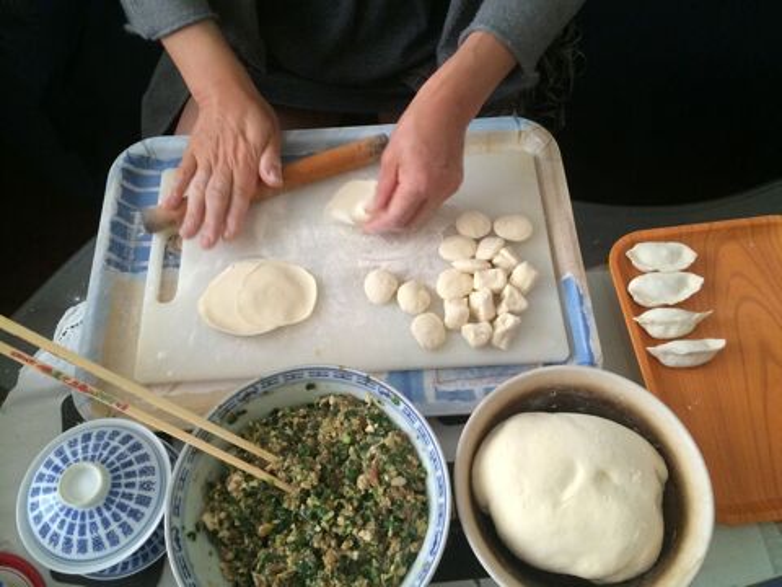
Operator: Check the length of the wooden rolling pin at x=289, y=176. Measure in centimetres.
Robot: 25.4cm.
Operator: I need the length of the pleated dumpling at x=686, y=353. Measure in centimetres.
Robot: 6.3cm.
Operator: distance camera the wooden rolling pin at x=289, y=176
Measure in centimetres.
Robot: 87.4cm.
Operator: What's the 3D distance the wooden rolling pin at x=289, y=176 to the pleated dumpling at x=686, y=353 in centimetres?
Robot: 41.0cm.
